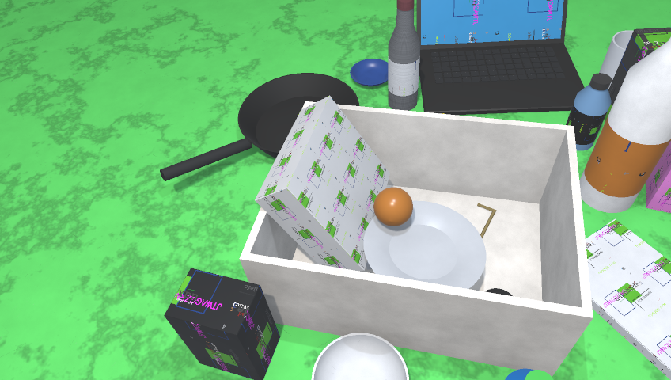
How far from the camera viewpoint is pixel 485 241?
2.580 feet

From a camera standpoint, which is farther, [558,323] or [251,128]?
[251,128]

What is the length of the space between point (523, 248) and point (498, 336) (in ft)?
0.709

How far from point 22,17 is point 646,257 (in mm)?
1610

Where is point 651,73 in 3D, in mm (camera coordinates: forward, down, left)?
(634, -150, -406)

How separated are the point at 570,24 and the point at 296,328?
0.957m

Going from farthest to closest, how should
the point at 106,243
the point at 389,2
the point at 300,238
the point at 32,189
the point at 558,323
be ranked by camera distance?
the point at 389,2, the point at 32,189, the point at 106,243, the point at 300,238, the point at 558,323

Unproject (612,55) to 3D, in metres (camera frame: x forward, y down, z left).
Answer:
(0.928, -0.254, -0.522)

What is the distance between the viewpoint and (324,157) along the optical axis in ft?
2.244

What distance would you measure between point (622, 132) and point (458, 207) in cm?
26.4

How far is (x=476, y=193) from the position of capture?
842mm

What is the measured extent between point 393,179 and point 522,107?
1.050 ft

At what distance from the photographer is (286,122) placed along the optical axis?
1008 millimetres

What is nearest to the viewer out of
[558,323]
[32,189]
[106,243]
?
[558,323]

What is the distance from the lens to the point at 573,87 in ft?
3.264

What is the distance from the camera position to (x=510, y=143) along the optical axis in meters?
0.741

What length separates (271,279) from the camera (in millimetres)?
622

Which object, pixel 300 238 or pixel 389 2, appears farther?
pixel 389 2

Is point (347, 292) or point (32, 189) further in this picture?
point (32, 189)

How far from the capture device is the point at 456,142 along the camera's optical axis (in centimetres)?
76.5

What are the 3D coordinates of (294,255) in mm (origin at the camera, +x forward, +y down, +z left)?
(798, 106, 66)

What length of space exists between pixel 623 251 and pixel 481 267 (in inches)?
9.58

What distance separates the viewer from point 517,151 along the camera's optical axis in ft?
2.461
